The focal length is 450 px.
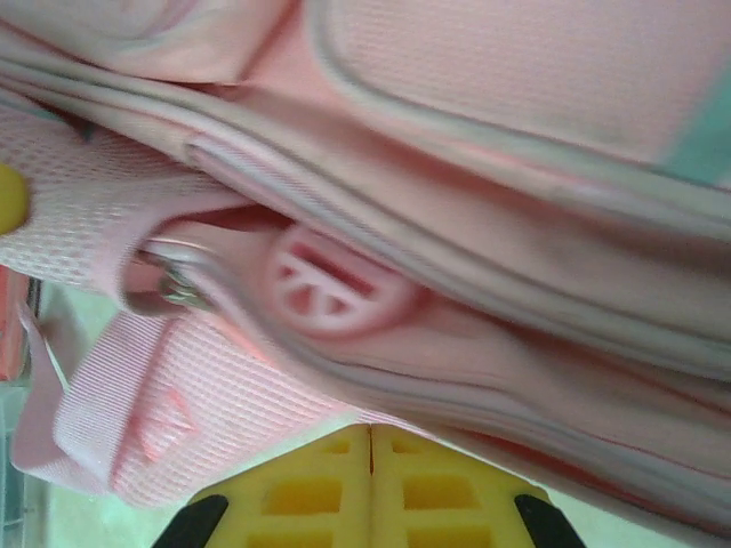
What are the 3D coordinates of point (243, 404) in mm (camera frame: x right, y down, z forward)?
(-44, 45, 161)

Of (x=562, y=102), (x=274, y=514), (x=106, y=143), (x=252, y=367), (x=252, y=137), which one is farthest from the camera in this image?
(x=252, y=367)

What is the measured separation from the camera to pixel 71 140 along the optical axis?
0.425ft

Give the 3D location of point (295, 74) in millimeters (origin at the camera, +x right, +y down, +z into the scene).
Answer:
(-18, -52, 113)

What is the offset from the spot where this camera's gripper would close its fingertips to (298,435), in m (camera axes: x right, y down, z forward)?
(-0.025, 0.021, 0.069)

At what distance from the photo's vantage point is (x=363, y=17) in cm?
10.3

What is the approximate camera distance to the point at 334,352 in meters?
0.100

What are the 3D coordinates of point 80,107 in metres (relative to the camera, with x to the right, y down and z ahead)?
(-0.085, -0.051, 0.133)

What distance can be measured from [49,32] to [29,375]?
0.193m

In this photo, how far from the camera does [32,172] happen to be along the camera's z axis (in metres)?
0.114

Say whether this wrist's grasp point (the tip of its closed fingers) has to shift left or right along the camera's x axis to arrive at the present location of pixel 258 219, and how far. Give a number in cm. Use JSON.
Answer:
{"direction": "left", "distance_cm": 2.8}

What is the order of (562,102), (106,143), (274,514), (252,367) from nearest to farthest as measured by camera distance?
(274,514) < (562,102) < (106,143) < (252,367)

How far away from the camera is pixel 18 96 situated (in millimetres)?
138

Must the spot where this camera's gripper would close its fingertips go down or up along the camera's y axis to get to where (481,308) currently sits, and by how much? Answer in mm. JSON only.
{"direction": "up", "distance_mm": 29}

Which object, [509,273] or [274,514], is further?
[509,273]

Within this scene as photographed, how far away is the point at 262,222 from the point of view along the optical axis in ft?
0.384

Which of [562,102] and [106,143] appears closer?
[562,102]

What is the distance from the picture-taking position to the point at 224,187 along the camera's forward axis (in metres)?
0.118

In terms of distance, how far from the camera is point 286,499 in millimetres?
71

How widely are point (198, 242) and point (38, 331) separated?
0.693 feet

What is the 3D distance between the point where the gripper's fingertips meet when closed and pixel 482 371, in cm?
2.9

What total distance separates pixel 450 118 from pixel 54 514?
271mm

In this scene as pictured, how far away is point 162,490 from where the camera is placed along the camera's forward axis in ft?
0.577

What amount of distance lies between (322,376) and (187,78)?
0.089m

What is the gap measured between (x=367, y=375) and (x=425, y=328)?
1.6 centimetres

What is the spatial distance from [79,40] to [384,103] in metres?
0.101

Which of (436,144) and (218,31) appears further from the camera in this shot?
(218,31)
